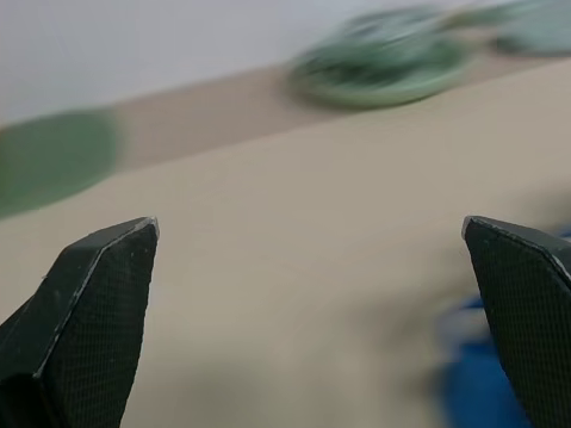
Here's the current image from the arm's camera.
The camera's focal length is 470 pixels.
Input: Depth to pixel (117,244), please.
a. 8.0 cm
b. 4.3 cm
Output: a
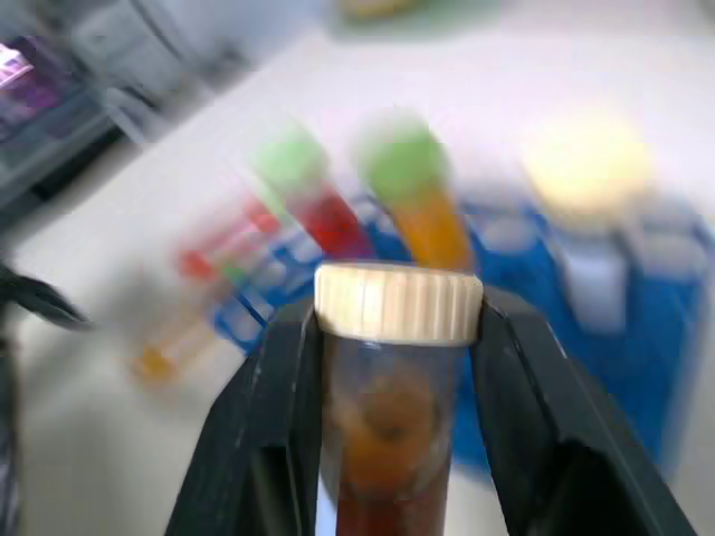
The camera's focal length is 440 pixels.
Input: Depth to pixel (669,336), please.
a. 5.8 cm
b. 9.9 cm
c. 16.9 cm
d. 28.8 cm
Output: c
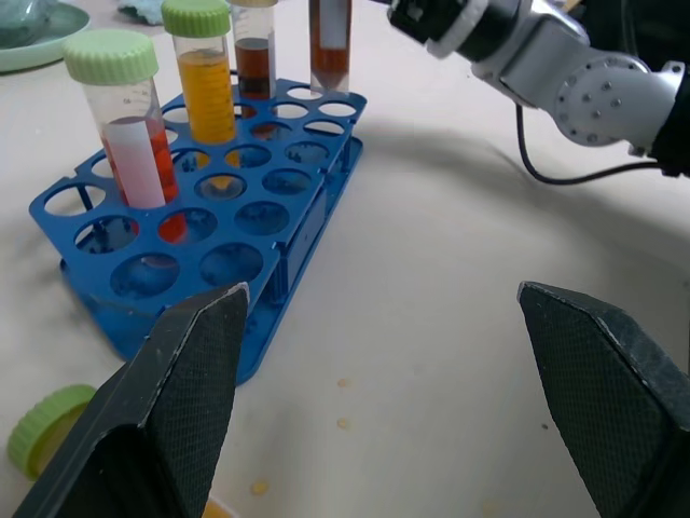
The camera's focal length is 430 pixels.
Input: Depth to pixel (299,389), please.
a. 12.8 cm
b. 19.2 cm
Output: b
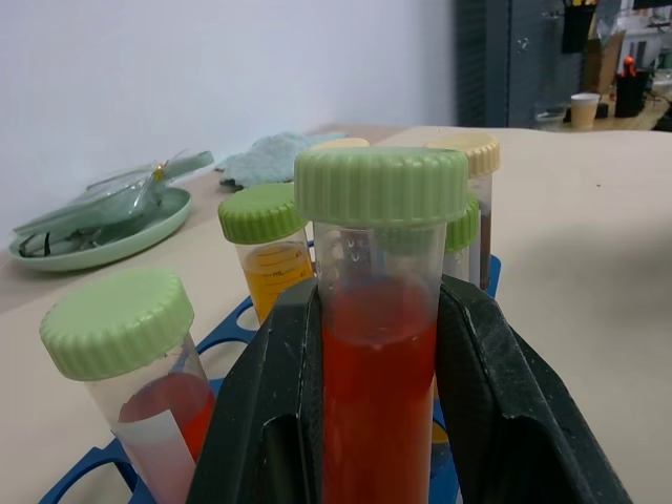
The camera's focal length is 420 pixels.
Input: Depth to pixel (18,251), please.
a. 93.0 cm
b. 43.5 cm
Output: b
